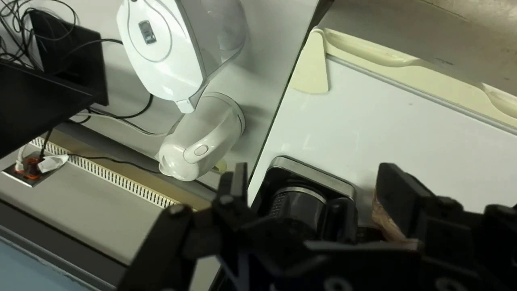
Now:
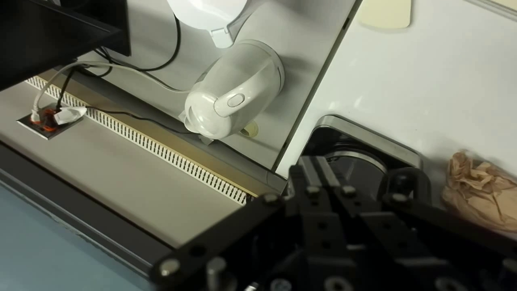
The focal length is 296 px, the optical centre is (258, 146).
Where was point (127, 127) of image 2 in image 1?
[106, 170]
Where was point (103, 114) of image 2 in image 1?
[84, 160]
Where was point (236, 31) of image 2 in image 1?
[197, 97]
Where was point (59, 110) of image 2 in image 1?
[42, 159]
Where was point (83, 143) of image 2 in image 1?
[66, 188]
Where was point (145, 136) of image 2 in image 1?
[124, 178]
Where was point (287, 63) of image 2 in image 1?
[246, 110]
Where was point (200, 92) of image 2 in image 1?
[171, 144]
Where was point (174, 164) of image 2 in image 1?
[152, 201]
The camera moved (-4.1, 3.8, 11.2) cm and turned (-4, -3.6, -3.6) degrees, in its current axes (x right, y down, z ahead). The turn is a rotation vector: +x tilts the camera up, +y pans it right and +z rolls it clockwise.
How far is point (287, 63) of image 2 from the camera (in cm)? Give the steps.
In image 1: (246, 110)
Lens distortion: small
Corrected for the turn = (246, 110) rotated by (4, 3.6, 3.6) degrees = (268, 89)
Disparity in y = 89 - 63 = 26 px
Pixels from centre = 89 - 146 = -57 px
Depth = (focal length * move down - pixels from centre * move ahead) / disparity = (296 * 3.8 - (-57) * 11.2) / 26 = (1124.8 - (-638.4)) / 26 = 1763.2 / 26 = 67.8 cm
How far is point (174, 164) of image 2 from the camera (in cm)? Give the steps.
In image 1: (152, 201)
Lens distortion: small
Corrected for the turn = (152, 201) rotated by (4, 3.6, 3.6) degrees = (171, 173)
Disparity in y = 173 - 164 = 9 px, too small to triangulate
Depth by eye ~ 85.8 cm
